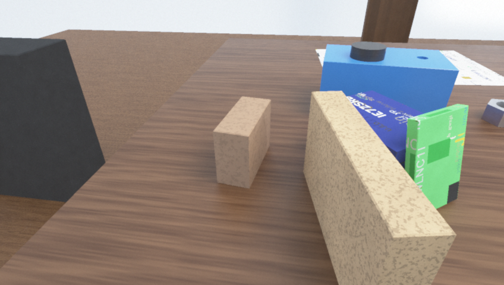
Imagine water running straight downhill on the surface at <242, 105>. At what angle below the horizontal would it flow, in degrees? 0
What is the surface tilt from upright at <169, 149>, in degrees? 90
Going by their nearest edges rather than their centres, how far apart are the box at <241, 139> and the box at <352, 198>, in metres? 0.042
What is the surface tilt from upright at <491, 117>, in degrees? 0
